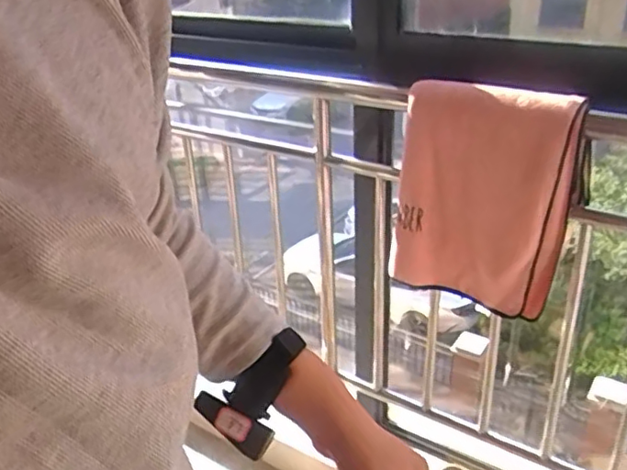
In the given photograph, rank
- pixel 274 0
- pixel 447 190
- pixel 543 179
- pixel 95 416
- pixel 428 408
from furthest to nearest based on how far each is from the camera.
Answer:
pixel 428 408 → pixel 274 0 → pixel 447 190 → pixel 543 179 → pixel 95 416

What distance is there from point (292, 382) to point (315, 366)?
0.92 inches

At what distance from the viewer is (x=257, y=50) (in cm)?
139.3

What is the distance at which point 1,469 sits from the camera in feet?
0.65

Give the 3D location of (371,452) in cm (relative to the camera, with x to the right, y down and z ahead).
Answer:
(4.5, 16.8, 47.2)

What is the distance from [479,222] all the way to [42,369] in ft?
3.32

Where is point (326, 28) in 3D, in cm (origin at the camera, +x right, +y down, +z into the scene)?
(2.7, -43.4, 128.3)

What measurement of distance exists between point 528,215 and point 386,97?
0.35 metres

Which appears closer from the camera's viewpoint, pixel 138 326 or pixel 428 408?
pixel 138 326

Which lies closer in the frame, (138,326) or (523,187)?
(138,326)

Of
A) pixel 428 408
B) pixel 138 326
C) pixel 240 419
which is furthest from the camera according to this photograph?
pixel 428 408

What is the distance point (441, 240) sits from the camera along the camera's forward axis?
1.18 metres

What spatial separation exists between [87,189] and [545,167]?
913 millimetres

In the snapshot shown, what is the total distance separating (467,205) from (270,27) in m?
0.61

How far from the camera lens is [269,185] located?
150.2 cm

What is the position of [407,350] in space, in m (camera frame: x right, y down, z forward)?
(0.307, 0.377, 1.999)

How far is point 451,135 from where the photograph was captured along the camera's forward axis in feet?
3.59

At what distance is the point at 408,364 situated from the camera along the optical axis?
6.562 feet

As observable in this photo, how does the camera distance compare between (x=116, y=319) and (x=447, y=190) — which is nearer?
(x=116, y=319)

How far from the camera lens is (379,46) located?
1189 mm

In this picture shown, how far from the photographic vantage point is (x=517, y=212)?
1073 mm

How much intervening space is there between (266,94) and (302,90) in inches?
4.05

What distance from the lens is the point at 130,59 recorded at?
10.04 inches
